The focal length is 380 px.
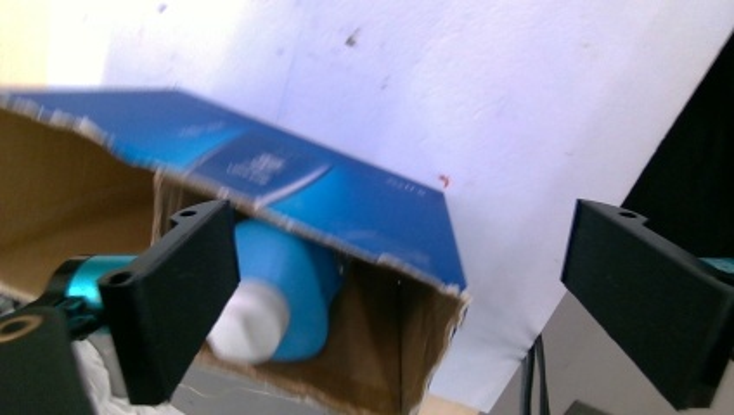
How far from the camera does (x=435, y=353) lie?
7.38 inches

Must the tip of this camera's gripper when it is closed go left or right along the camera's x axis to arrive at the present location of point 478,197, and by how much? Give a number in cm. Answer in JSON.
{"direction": "right", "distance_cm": 8.5}

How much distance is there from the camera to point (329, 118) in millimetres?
307

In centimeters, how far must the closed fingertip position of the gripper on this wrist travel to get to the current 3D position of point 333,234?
5.9

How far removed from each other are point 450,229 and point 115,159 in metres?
0.263

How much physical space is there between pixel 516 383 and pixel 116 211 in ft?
1.295

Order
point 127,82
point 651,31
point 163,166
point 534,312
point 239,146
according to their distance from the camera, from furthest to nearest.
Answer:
point 534,312, point 127,82, point 651,31, point 239,146, point 163,166

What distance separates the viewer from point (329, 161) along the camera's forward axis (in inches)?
10.90

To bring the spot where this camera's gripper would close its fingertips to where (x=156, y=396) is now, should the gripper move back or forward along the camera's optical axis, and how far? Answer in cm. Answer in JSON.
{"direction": "back", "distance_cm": 4.4}

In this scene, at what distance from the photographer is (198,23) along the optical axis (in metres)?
0.294

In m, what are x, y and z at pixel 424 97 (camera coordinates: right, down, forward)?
(0.047, -0.086, 0.295)

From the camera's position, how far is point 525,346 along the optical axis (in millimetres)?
356

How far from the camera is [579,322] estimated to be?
91.1 centimetres

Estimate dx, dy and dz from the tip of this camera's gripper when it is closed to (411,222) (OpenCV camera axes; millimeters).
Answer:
(16, 2, 107)

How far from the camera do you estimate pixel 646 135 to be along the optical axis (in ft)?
0.941

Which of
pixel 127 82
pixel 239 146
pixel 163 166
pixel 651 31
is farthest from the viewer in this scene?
pixel 127 82

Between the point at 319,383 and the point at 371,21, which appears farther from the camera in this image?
the point at 371,21

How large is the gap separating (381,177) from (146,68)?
216mm

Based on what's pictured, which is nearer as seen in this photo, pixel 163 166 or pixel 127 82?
pixel 163 166

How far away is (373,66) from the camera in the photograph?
0.291 m

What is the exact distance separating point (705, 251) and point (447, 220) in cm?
30.5

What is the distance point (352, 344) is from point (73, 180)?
0.231 metres

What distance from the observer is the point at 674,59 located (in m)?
0.270

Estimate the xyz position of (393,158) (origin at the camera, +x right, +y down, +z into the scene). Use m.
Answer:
(0.024, -0.040, 0.312)

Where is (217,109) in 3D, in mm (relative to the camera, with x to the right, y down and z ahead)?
(-116, -76, 292)

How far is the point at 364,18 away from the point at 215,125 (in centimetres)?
13.6

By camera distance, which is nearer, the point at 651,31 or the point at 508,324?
the point at 651,31
